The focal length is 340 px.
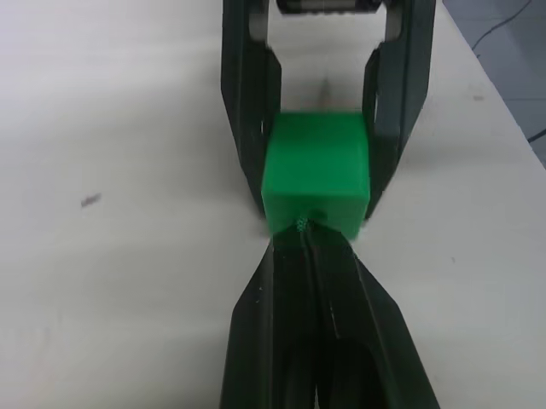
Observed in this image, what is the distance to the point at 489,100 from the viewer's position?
13.6 cm

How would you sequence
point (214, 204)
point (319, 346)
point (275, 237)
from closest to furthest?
point (319, 346) < point (275, 237) < point (214, 204)

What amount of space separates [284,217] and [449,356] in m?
0.06

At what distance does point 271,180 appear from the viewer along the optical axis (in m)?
0.09

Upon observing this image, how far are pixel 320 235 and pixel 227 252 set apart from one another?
3.4 centimetres

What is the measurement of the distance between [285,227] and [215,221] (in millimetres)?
26

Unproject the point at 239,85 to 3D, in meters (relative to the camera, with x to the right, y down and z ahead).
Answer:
(-0.009, -0.033, 0.094)

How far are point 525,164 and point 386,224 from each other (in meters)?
0.06

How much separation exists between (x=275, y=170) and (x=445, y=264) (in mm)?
59

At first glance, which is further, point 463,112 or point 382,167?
point 463,112

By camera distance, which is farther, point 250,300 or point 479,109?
point 479,109

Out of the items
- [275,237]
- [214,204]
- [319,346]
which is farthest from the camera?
[214,204]

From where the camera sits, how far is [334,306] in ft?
0.20

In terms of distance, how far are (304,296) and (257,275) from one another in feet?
0.05

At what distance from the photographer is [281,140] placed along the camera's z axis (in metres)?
0.09

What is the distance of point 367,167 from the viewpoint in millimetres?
89

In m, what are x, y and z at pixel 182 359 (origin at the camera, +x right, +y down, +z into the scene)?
(-0.024, 0.042, 0.090)

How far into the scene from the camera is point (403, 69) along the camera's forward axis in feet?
0.29

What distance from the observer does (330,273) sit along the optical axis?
2.73 inches

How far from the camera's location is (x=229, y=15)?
9.4cm

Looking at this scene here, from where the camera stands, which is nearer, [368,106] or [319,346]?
[319,346]

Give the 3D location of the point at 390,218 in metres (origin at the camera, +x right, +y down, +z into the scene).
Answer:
(0.038, 0.005, 0.109)

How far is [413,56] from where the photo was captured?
8.8 centimetres
